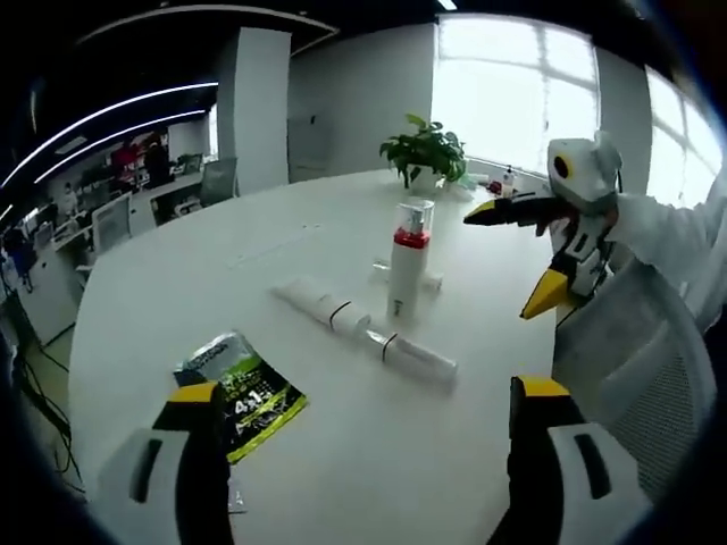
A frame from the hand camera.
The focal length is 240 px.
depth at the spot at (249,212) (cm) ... 72.2
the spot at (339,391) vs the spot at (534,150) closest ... spot at (339,391)
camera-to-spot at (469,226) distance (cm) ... 67.6
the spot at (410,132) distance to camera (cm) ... 228.4
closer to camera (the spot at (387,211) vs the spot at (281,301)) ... spot at (281,301)
